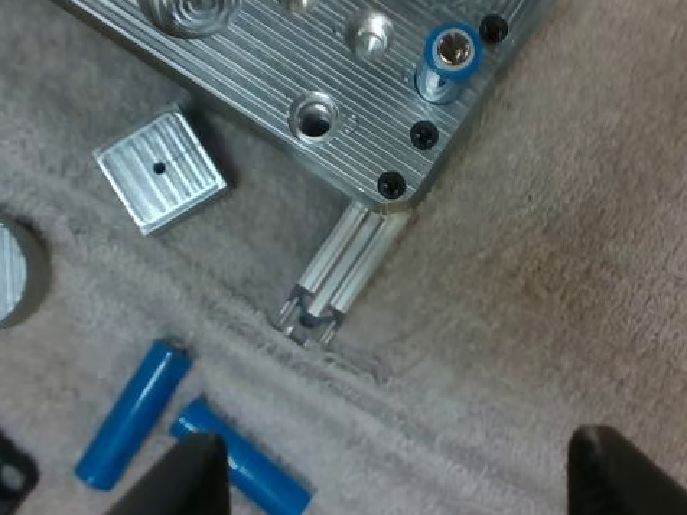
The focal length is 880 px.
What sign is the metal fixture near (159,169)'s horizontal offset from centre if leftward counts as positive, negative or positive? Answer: positive
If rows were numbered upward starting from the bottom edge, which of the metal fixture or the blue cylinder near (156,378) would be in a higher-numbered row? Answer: the metal fixture
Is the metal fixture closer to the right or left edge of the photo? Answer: left
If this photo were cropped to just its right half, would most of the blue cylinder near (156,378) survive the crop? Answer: no
